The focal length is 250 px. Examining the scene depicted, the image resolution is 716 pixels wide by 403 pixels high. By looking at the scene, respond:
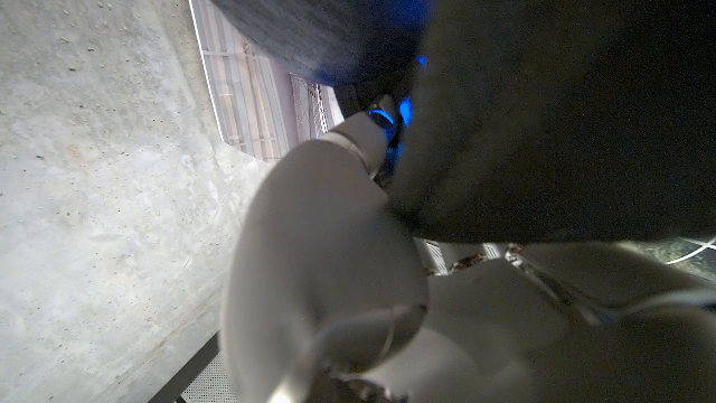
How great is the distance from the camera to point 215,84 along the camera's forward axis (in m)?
0.724

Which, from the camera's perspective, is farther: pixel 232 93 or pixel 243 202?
pixel 243 202

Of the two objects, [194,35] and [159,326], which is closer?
[194,35]

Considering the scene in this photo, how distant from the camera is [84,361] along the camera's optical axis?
0.725m

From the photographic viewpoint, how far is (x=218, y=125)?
79.4cm

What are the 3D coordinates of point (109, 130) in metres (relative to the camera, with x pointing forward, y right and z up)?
(0.631, -0.637, 0.195)

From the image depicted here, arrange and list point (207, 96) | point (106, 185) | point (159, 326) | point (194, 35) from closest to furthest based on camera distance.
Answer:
point (106, 185)
point (194, 35)
point (207, 96)
point (159, 326)

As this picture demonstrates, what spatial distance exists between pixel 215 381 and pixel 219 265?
416 mm

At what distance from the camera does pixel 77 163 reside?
0.600 meters

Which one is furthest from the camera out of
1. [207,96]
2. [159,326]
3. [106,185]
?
[159,326]

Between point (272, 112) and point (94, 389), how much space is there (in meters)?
0.961

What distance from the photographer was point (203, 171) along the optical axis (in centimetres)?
86.3

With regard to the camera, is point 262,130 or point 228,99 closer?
point 228,99

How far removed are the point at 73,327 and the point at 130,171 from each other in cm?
42.0

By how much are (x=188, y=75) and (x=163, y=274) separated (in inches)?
23.68

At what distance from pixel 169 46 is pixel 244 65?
0.190 m

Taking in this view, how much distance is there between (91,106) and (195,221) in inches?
15.56

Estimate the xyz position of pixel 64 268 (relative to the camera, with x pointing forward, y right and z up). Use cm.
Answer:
(63.2, -75.0, -12.7)

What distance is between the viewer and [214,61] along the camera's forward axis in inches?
27.20

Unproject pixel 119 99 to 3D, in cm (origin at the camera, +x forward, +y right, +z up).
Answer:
(63.0, -61.0, 26.8)

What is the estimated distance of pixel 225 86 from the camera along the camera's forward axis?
0.743m

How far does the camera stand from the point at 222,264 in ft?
3.410

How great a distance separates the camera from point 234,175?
968 mm
